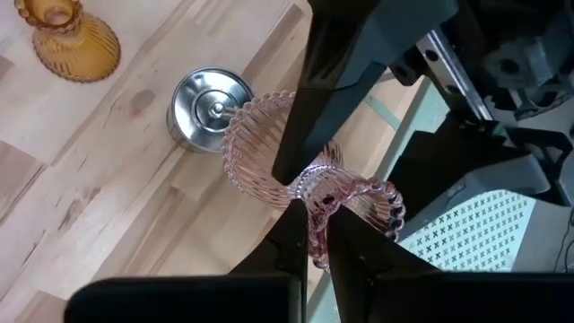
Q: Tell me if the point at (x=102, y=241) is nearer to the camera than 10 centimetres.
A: No.
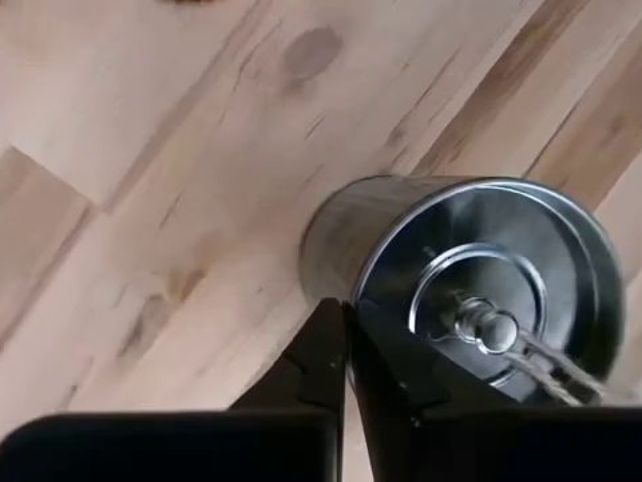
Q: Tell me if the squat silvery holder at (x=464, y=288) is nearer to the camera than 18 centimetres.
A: Yes.
